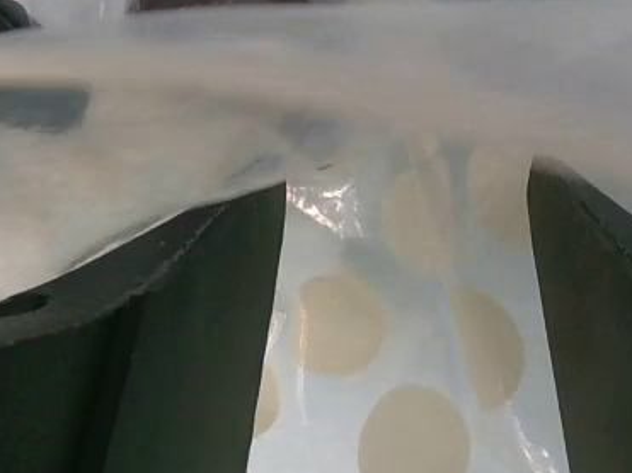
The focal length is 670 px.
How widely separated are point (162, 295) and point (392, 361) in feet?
0.375

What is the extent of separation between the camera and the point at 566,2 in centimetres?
16.4

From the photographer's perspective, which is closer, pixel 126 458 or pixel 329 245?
pixel 126 458

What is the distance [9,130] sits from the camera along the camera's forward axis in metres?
0.172

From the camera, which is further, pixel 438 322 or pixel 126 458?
pixel 438 322

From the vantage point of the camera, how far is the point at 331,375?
18.6 cm

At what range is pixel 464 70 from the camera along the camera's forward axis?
6.84 inches

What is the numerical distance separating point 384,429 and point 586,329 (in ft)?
0.338

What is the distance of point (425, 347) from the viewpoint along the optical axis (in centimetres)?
17.8

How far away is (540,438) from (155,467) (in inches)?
4.90

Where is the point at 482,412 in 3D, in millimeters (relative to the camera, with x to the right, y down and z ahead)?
(45, 48, 176)

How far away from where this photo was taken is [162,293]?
7.7 cm

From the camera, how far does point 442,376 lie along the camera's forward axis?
178 mm

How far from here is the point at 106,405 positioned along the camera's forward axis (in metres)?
0.068

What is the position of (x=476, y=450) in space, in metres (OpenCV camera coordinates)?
(0.044, 0.059, 0.179)

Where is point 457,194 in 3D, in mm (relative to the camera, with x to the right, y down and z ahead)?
(38, -12, 172)

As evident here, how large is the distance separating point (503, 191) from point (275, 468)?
104 millimetres

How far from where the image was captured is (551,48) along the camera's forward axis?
0.164 meters

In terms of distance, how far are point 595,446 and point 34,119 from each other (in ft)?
0.500

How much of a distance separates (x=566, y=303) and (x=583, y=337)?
0.010 metres
